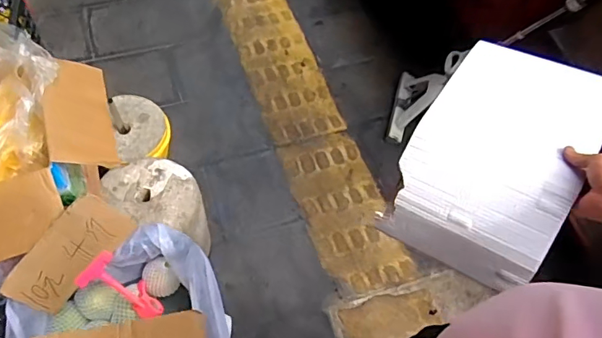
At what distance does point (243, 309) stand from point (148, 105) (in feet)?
2.421

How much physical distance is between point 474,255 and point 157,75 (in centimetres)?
160.4

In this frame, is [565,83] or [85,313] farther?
[85,313]

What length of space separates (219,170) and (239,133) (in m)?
0.225

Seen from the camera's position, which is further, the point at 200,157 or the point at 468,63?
the point at 200,157

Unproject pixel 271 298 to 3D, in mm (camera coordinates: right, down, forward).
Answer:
(-94, 412, 1478)

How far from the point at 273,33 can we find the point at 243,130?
1.672 ft

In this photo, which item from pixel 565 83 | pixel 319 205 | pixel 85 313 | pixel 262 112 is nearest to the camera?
pixel 565 83

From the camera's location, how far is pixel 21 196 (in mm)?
789

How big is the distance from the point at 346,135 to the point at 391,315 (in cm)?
69.4

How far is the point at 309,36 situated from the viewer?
6.905 feet

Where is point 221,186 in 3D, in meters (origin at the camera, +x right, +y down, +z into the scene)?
(-0.290, 0.063, 1.671)

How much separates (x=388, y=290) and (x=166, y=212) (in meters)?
0.785

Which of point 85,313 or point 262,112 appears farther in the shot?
point 262,112

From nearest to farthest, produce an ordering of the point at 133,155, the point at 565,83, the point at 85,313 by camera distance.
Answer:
the point at 565,83 < the point at 85,313 < the point at 133,155

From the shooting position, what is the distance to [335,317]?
1480 millimetres

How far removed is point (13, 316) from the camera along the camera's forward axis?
80.7cm

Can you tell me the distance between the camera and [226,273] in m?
1.493

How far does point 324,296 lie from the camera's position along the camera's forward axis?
4.978 ft

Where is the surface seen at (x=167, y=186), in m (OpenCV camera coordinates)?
(-0.367, 0.049, 1.252)

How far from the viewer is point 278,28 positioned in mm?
2101

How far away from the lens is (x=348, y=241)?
1621mm

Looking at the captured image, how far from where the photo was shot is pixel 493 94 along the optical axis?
0.826 meters
